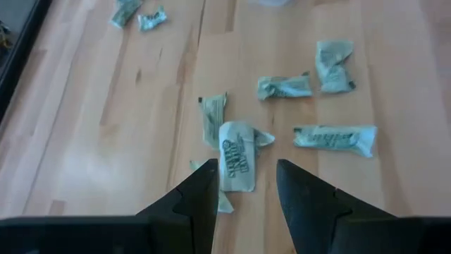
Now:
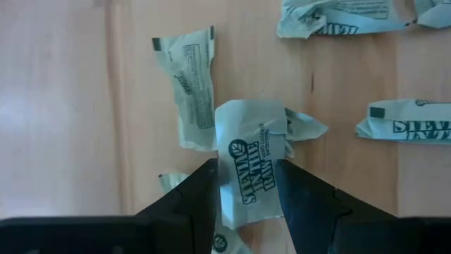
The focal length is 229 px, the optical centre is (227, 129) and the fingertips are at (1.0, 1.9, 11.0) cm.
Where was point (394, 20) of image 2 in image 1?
[308, 90]
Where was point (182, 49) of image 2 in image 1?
[211, 102]
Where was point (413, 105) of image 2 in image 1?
[317, 127]
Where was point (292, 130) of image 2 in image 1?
[259, 140]
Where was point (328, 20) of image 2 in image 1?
[277, 90]
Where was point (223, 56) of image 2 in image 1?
[230, 107]
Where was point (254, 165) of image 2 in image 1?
[234, 155]
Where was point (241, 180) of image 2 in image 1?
[227, 162]
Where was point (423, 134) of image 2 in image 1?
[322, 142]
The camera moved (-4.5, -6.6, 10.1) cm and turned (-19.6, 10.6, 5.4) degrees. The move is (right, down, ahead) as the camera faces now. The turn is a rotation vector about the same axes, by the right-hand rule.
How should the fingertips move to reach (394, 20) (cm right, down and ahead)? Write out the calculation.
Match in image 1: (308, 90)
Lens distortion: small
Without the rotation = (308, 90) rotated by (19.6, -10.6, -5.4) degrees = (262, -2)
Shift in x = 262 - 394 = -132 px
Pixels from centre = 262 - 227 = 35 px
Depth = (focal length * move right - pixels from centre * move ahead) / shift = (229 * (-4.5) - 35 * 10.1) / (-132) = (-1030.5 - 353.5) / (-132) = -1384 / (-132) = 10.5 cm
Right of the camera: about 7.8 cm
Down from the camera: about -5.1 cm
From the fingertips = (right, down, depth) - fingertips = (7.8, -5.1, 10.5) - (1.0, 1.9, 11.0) = (6.8, -7.0, -0.5) cm
Would closing now pinch that exact spot? no
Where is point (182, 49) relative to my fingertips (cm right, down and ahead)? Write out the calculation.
Match in image 1: (211, 102)
Lens distortion: small
Without the rotation = (211, 102) rotated by (19.6, -10.6, -5.4) degrees = (156, 17)
Shift in y = 17 - 49 = -32 px
Pixels from centre = 17 - 129 = -112 px
Depth = (focal length * move down - pixels from centre * move ahead) / shift = (229 * (-6.6) - (-112) * 10.1) / (-32) = (-1511.4 - (-1131.2)) / (-32) = -380.2 / (-32) = 11.9 cm
Right of the camera = (x - centre x) * depth / focal length = (182 - 227) * 11.9 / 229 = -2.3 cm
Down from the camera = (y - centre y) * depth / focal length = (49 - 129) * 11.9 / 229 = -4.2 cm
From the fingertips = (right, down, depth) - fingertips = (-2.3, -4.2, 11.9) - (1.0, 1.9, 11.0) = (-3.3, -6.1, 0.9) cm
Would closing now pinch that exact spot? no
